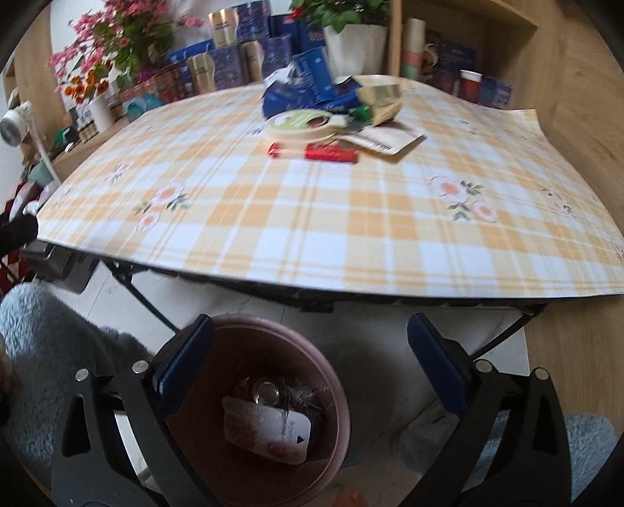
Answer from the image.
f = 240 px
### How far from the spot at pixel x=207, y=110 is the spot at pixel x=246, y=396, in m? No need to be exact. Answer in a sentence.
Taking depth into account, the spot at pixel x=246, y=396 and the spot at pixel x=207, y=110 are 0.55 m apart.

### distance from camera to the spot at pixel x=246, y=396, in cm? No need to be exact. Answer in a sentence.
The spot at pixel x=246, y=396 is at a depth of 36 cm.

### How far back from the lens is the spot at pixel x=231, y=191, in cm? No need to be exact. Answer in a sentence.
Looking through the camera, the spot at pixel x=231, y=191 is about 19 cm away.

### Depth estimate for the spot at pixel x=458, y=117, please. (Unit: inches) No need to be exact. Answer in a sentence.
From where the picture was taken, the spot at pixel x=458, y=117 is about 13 in away.

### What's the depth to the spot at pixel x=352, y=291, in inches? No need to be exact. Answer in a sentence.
The spot at pixel x=352, y=291 sits 5 in from the camera.

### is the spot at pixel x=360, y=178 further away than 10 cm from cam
yes

